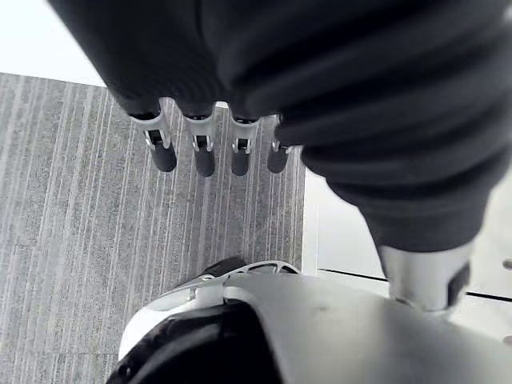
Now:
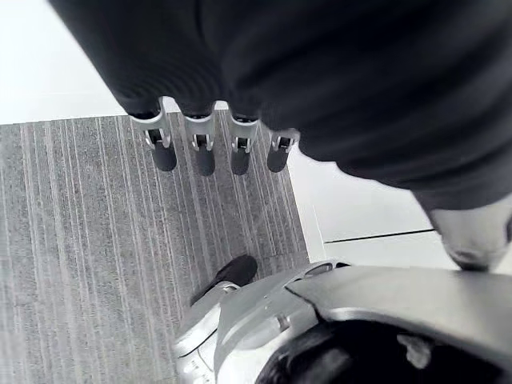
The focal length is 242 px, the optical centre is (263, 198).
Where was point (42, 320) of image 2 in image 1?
[34, 264]
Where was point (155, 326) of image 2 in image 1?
[133, 301]
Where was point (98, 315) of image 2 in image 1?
[85, 275]
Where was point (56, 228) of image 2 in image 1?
[71, 184]
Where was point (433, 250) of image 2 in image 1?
hidden
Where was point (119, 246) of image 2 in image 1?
[123, 216]
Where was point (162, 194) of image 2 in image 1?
[176, 179]
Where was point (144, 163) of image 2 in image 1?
hidden
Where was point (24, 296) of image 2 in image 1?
[25, 238]
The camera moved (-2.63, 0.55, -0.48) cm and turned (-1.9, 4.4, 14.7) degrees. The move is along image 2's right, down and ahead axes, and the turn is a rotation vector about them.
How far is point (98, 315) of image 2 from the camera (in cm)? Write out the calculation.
In image 1: (85, 275)
Lens distortion: small
Corrected for the turn = (85, 275) rotated by (1.9, -4.4, -14.7) degrees = (84, 317)
Parallax in x = 84 - 98 = -14 px
Pixels from centre = 84 - 263 = -179 px
Depth = (focal length * move right - pixels from centre * move ahead) / parallax = (242 * (-2.63) - (-179) * (-0.48)) / (-14) = (-636.46 - 85.92) / (-14) = -722.38 / (-14) = 51.6 cm
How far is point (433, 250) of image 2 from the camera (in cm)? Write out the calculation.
In image 1: hidden, so can't triangulate
Depth ~ 28.9 cm
